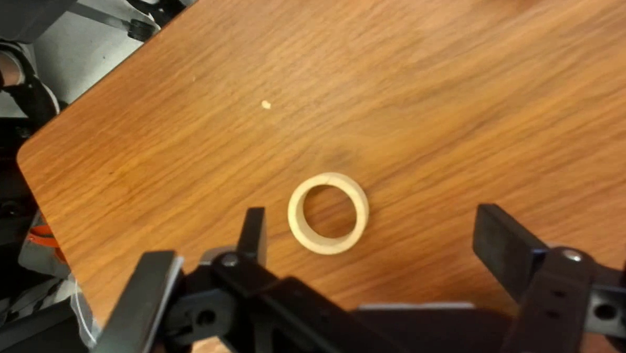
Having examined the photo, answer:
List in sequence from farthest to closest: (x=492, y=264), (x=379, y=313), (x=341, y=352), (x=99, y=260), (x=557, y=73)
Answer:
(x=99, y=260), (x=557, y=73), (x=492, y=264), (x=379, y=313), (x=341, y=352)

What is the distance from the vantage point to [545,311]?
0.283 feet

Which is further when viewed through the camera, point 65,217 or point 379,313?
point 65,217

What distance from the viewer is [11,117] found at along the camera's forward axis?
1090mm

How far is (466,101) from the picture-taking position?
181mm

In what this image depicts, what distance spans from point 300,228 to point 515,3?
145 mm

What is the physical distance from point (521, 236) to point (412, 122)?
3.06 inches

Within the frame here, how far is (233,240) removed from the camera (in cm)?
22.7

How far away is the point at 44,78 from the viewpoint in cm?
114.0

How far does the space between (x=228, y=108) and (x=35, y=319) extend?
113.4 centimetres

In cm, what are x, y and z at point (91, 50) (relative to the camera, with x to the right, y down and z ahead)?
(-62.7, -35.7, 108.2)

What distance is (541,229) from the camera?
7.06 inches

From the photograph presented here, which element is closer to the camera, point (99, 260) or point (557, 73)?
point (557, 73)

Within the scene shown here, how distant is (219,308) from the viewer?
0.371 feet

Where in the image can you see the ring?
(296, 213)

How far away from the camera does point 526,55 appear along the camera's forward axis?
0.563 ft

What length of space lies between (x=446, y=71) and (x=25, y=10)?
316 mm

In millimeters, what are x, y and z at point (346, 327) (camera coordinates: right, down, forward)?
(7, 31, 79)
